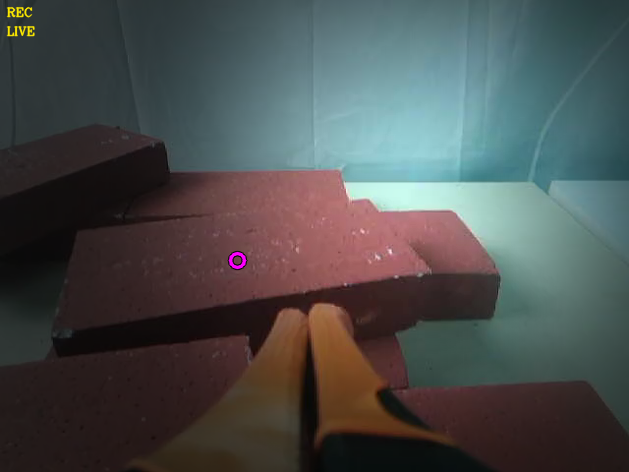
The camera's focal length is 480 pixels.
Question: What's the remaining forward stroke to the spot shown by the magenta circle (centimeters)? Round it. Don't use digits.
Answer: Twenty-one centimetres

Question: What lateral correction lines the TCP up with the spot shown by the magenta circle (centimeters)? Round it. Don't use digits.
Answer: Left: five centimetres

